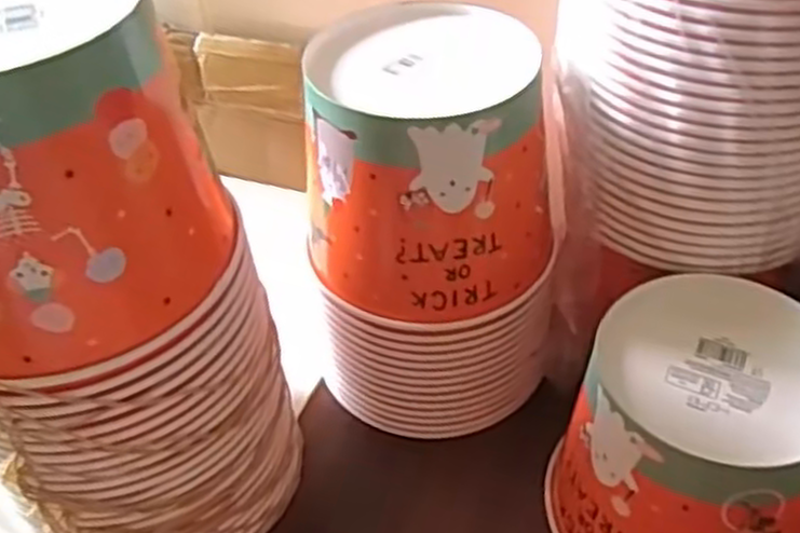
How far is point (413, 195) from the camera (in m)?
0.453
